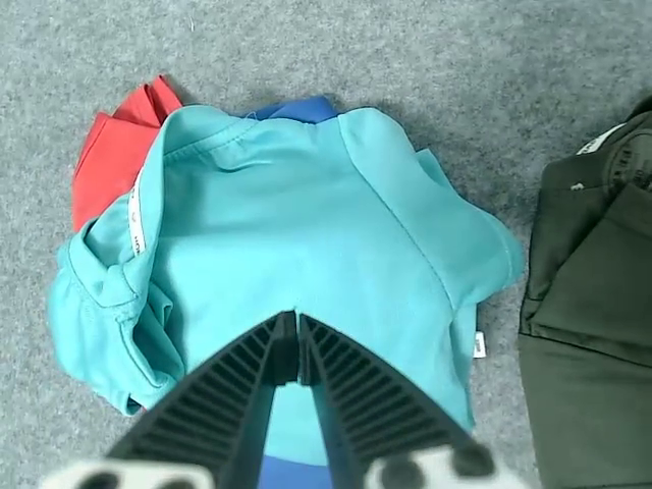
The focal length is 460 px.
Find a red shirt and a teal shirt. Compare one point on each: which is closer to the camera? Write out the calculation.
Red shirt: pixel (113, 148), depth: about 29.9 cm
Teal shirt: pixel (306, 223), depth: about 19.9 cm
Depths: 19.9 < 29.9
Closer to the camera: teal shirt
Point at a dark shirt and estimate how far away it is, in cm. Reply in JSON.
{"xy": [602, 305], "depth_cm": 24.6}
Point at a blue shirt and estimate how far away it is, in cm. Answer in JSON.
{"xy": [295, 107], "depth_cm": 26.9}
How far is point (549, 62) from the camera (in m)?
0.258
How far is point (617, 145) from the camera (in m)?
0.233
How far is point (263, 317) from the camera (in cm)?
20.5
